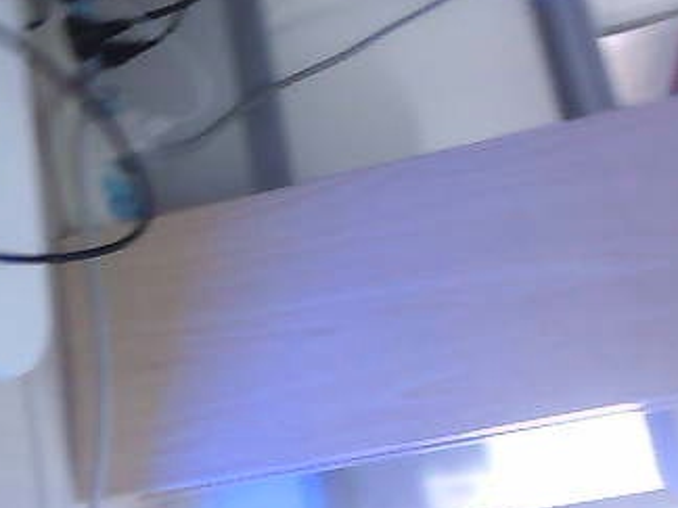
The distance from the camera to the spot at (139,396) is 26.0 in.
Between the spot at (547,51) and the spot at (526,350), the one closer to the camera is the spot at (526,350).
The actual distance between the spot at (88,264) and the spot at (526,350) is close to 12.7 in.
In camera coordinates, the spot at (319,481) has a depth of 29.1 in.
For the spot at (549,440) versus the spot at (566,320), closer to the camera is the spot at (566,320).
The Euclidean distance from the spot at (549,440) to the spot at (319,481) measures 7.2 in.
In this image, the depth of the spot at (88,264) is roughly 27.6 in.
